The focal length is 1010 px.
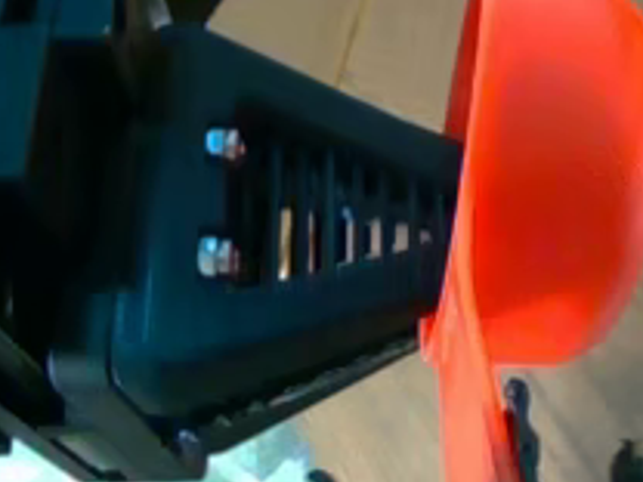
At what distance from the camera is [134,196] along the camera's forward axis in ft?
0.535

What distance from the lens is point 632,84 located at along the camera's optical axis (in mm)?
140

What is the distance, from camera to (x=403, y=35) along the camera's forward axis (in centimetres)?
75.2

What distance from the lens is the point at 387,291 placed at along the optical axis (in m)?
0.167

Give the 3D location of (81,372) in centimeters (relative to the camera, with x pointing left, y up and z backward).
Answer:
(3.4, -1.9, -15.2)

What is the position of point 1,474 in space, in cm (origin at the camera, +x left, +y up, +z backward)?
(27.9, -20.6, -94.1)

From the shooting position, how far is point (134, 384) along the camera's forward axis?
153 millimetres

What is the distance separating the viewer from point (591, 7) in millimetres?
143

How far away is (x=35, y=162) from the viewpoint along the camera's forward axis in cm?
14.6

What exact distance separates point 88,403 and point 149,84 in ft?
0.172

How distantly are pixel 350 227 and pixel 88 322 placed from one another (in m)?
0.047

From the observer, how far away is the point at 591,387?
1.481 ft

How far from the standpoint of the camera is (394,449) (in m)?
0.643

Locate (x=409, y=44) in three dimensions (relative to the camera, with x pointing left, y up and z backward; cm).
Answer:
(-6.7, 14.5, -73.4)
